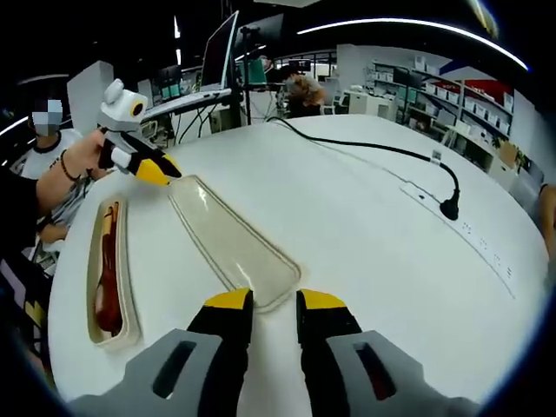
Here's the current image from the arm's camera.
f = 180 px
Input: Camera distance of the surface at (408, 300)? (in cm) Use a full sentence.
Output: The camera sees the surface at (408, 300) at a depth of 11.1 cm.
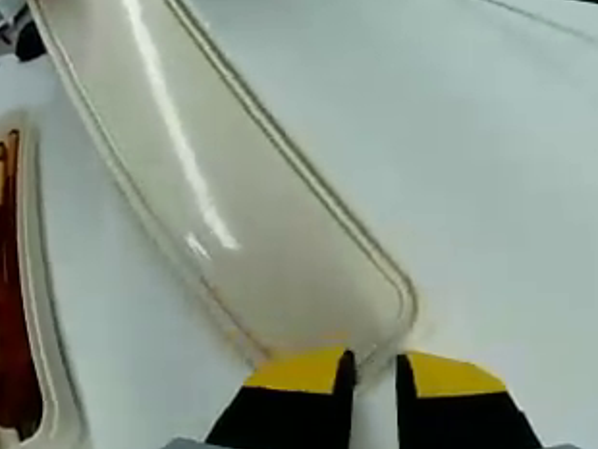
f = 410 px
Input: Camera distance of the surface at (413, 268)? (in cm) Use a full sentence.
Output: The camera sees the surface at (413, 268) at a depth of 15.0 cm.
